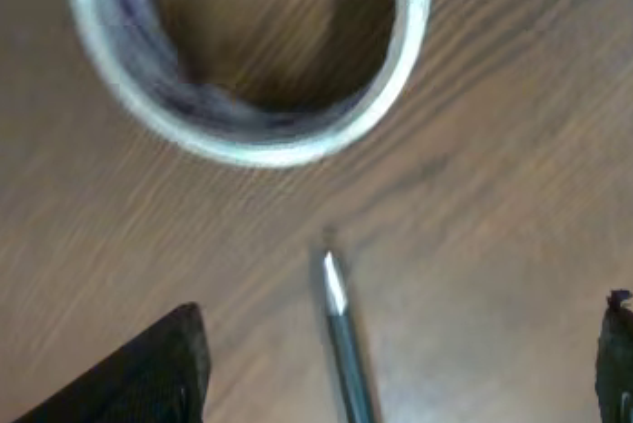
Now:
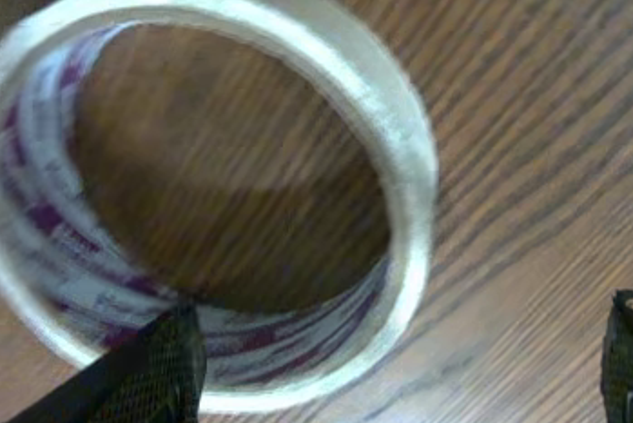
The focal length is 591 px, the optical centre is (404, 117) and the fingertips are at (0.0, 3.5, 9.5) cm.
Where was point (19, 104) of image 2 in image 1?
out of view
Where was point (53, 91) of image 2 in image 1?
out of view
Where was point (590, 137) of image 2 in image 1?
out of view
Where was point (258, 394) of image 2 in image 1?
[280, 146]
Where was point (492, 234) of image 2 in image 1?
[469, 52]
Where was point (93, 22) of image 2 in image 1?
out of view
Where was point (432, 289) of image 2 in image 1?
[419, 98]
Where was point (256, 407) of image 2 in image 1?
[278, 159]
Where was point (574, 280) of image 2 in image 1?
[530, 95]
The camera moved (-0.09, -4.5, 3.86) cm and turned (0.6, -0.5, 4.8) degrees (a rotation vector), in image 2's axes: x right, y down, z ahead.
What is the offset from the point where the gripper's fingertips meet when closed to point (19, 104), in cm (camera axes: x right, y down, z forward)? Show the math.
Same point in image 1: out of view, so can't triangulate
Depth by eye: about 11.7 cm
Right of the camera = (x - centre x) * depth / focal length = (19 - 404) * 11.7 / 591 = -7.6 cm
Down from the camera = (y - centre y) * depth / focal length = (104 - 117) * 11.7 / 591 = -0.3 cm
Offset = (right, down, depth) - fingertips = (-7.6, -0.3, 11.7) - (0.0, 3.5, 9.5) = (-7.6, -3.8, 2.2) cm
Between the fingers? no
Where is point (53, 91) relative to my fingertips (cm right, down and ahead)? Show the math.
Same point in image 1: out of view, so can't triangulate
Depth by eye: about 12.6 cm
Right of the camera = (x - centre x) * depth / focal length = (53 - 404) * 12.6 / 591 = -7.5 cm
Down from the camera = (y - centre y) * depth / focal length = (91 - 117) * 12.6 / 591 = -0.6 cm
Offset = (right, down, depth) - fingertips = (-7.5, -0.6, 12.6) - (0.0, 3.5, 9.5) = (-7.5, -4.1, 3.1) cm
Between the fingers? no
